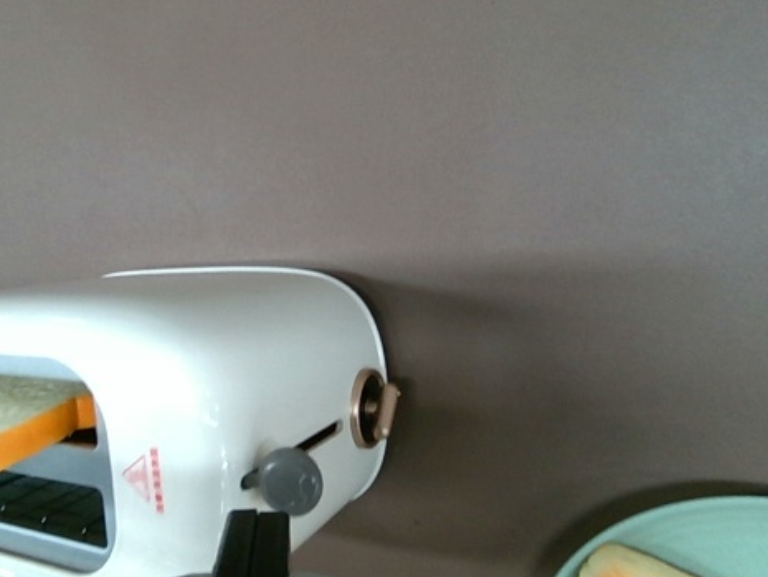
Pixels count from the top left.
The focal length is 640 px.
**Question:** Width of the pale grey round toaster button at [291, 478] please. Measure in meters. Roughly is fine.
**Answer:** Roughly 0.02 m

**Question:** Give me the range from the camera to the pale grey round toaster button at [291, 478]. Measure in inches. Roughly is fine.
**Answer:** Roughly 8 in

